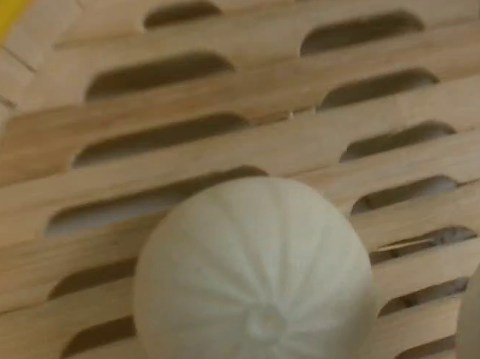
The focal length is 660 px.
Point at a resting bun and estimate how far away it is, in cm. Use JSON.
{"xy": [254, 295], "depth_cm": 12.5}
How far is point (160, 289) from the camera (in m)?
0.130
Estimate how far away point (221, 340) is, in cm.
12.5
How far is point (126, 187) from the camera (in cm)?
15.4
